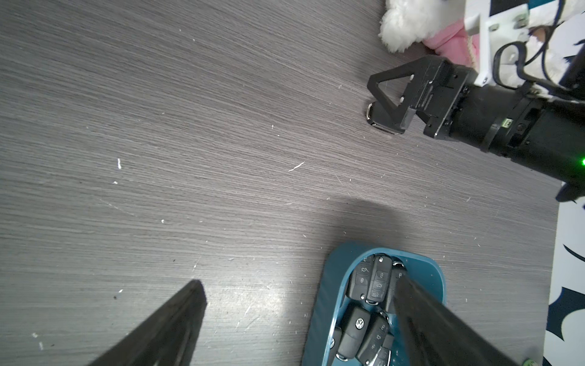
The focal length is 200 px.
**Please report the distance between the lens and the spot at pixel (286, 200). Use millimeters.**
263

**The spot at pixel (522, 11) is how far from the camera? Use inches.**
7.3

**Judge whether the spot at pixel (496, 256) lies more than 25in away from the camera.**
nope

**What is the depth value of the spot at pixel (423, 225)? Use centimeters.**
34.4

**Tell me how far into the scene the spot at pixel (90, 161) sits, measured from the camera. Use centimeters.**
19.7

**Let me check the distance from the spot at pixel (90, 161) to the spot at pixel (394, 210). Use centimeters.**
38.0

